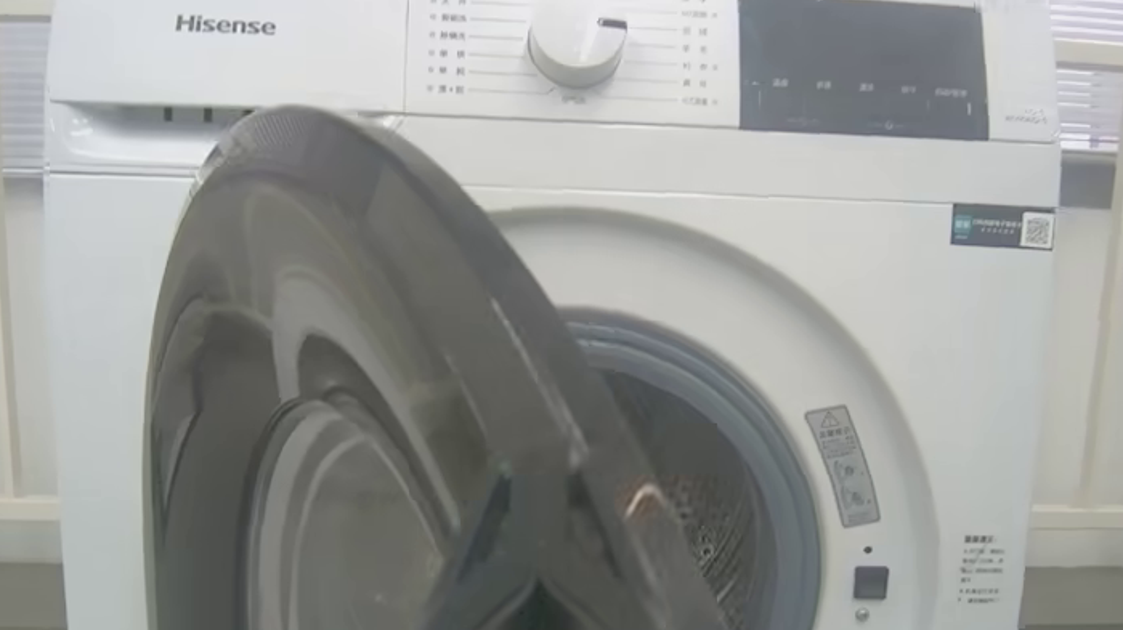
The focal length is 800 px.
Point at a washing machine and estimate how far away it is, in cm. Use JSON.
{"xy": [745, 146], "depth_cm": 43.7}
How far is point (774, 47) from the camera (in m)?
0.437
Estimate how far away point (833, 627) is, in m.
0.487
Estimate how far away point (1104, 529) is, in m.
1.361
